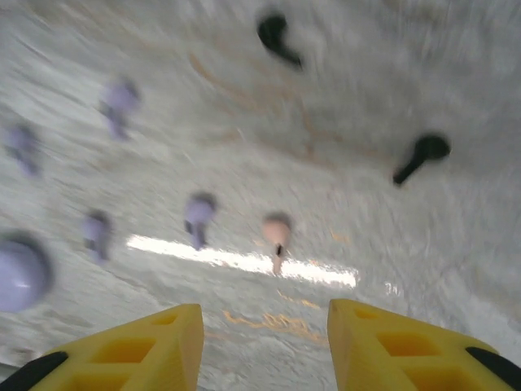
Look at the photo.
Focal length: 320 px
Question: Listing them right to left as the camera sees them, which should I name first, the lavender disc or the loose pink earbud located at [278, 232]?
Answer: The loose pink earbud

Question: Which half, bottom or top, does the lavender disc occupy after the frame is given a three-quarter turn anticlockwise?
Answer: Top

